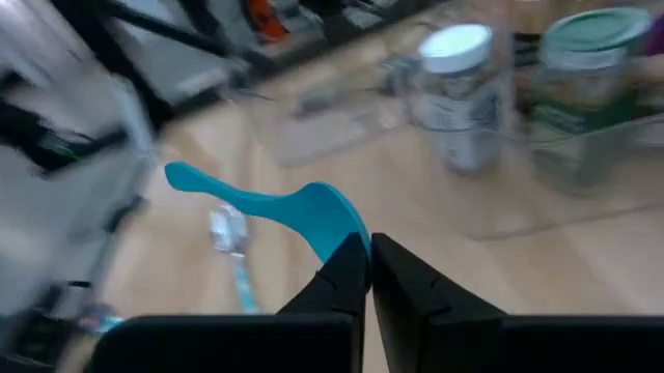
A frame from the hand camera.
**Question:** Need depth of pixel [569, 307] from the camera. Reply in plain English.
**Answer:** Close to 19.4 centimetres.

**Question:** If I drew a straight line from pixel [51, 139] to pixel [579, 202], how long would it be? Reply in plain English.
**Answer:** Straight line: 81.4 centimetres.

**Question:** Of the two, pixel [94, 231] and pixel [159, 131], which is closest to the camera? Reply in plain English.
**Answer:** pixel [94, 231]

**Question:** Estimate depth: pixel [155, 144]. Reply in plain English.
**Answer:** That's 55.9 centimetres.

